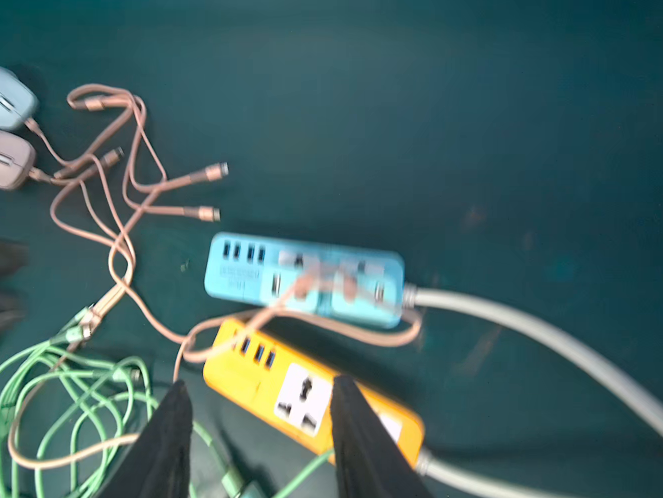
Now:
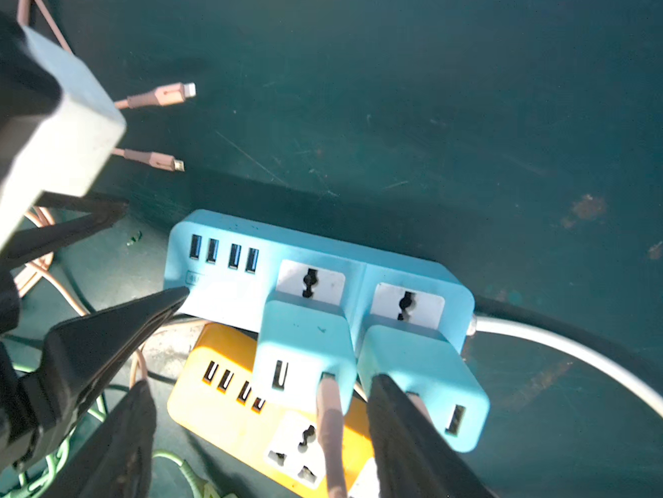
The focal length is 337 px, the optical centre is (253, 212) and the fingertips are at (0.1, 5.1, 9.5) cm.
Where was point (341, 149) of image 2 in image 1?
[319, 205]
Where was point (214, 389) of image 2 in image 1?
[237, 353]
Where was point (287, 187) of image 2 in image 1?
[285, 223]
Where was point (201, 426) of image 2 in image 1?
[227, 386]
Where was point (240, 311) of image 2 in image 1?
[255, 290]
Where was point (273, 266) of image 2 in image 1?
[274, 255]
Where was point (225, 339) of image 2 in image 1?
[244, 319]
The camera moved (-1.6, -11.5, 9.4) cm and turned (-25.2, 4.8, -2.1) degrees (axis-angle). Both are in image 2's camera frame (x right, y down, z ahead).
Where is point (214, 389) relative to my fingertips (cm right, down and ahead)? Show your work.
Match in image 1: (237, 353)
Lens distortion: small
Corrected for the turn = (237, 353) rotated by (25.2, -4.8, 2.1) degrees = (208, 197)
Disparity in y = 197 - 389 = -192 px
Pixels from centre = 197 - 212 = -15 px
Depth = (focal length × move down - pixels from centre × move ahead) / disparity = (337 × (-11.5) - (-15) × 9.4) / (-192) = (-3875.5 - (-141)) / (-192) = -3734.5 / (-192) = 19.5 cm
Right of the camera ≈ -2.2 cm
Down from the camera ≈ 9.5 cm
From the fingertips = (right, down, depth) - fingertips = (-2.2, 9.5, 19.5) - (0.1, 5.1, 9.5) = (-2.3, 4.4, 10.0) cm
Between the fingers? no
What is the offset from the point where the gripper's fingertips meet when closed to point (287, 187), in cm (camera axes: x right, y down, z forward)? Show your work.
Match in image 1: (285, 223)
Lens distortion: small
Corrected for the turn = (285, 223) rotated by (25.2, -4.8, 2.1) degrees = (260, 68)
Disparity in y = 68 - 187 = -119 px
Pixels from centre = 68 - 212 = -144 px
Depth = (focal length × move down - pixels from centre × move ahead) / disparity = (337 × (-11.5) - (-144) × 9.4) / (-119) = (-3875.5 - (-1353.6)) / (-119) = -2521.9 / (-119) = 21.2 cm
Right of the camera = (x - centre x) × depth / focal length = (287 - 253) × 21.2 / 337 = 2.1 cm
Down from the camera = (y - centre y) × depth / focal length = (187 - 212) × 21.2 / 337 = -1.6 cm
From the fingertips = (right, down, depth) - fingertips = (2.1, -1.6, 21.2) - (0.1, 5.1, 9.5) = (2.0, -6.7, 11.7) cm
Between the fingers? no
